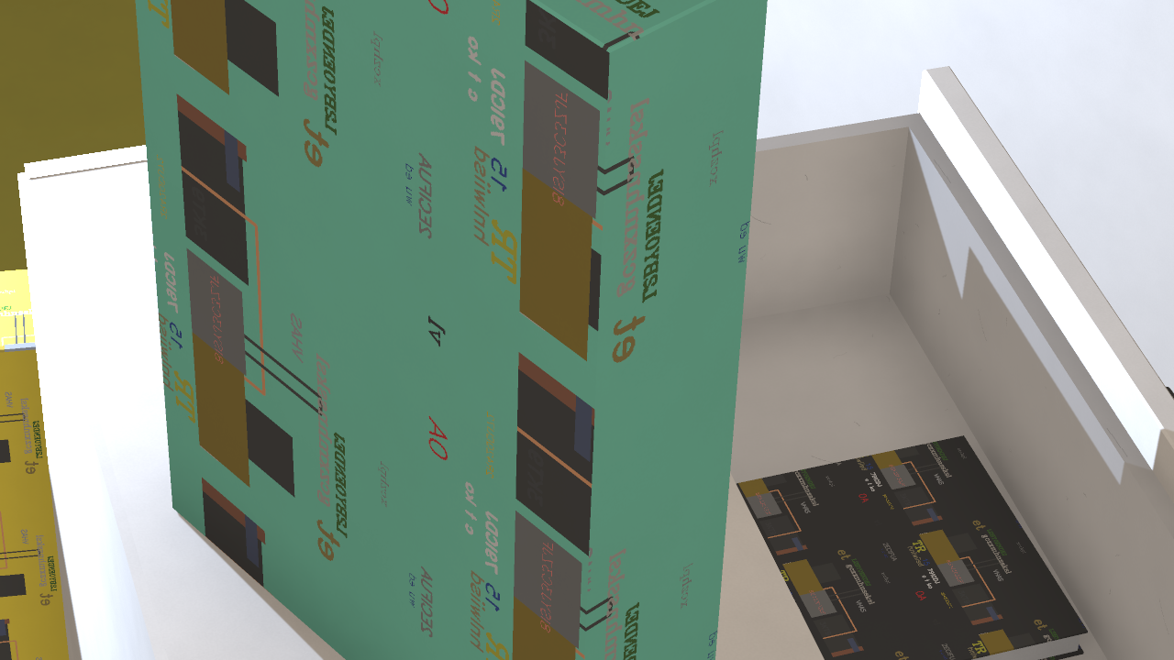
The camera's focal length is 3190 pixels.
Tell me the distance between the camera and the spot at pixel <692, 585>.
0.94 m.
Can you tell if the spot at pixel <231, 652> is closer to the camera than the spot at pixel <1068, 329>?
Yes.
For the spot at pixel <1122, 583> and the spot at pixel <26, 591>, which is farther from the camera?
The spot at pixel <26, 591>.
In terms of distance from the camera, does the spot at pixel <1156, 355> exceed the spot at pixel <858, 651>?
Yes.
